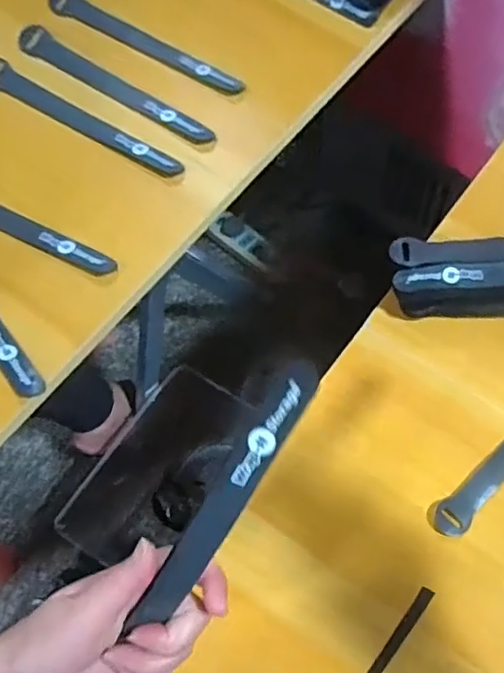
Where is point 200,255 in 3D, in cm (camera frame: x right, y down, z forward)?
(-8.6, -12.9, 117.4)

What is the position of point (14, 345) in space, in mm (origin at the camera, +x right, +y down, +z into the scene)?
(-173, 16, 468)

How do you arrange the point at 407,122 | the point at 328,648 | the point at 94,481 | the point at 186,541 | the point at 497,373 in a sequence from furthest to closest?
the point at 407,122 > the point at 94,481 > the point at 497,373 > the point at 328,648 > the point at 186,541

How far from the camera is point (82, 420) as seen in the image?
84.4cm

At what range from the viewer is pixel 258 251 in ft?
3.905

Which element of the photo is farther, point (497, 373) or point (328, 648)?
point (497, 373)

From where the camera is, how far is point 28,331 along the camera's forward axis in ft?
1.529

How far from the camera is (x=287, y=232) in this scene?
1197 millimetres

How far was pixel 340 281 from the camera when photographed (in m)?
1.150

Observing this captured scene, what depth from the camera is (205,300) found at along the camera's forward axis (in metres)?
1.165

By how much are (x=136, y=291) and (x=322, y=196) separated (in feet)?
2.475

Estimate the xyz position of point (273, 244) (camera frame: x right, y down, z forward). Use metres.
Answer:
(0.053, -0.154, 1.196)

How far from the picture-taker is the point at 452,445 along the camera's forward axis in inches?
16.64

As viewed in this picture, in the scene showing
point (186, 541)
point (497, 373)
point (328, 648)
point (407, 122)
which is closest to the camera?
point (186, 541)

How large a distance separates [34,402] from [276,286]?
2.528 ft

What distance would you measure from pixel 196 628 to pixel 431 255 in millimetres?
332

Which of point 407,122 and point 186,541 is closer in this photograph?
point 186,541

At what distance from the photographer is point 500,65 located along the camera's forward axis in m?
0.675

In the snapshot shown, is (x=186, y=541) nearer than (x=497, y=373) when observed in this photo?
Yes

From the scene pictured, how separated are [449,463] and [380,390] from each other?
79mm

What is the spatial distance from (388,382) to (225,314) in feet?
2.393

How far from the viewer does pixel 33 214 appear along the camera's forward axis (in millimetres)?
527

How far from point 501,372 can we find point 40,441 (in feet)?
2.690
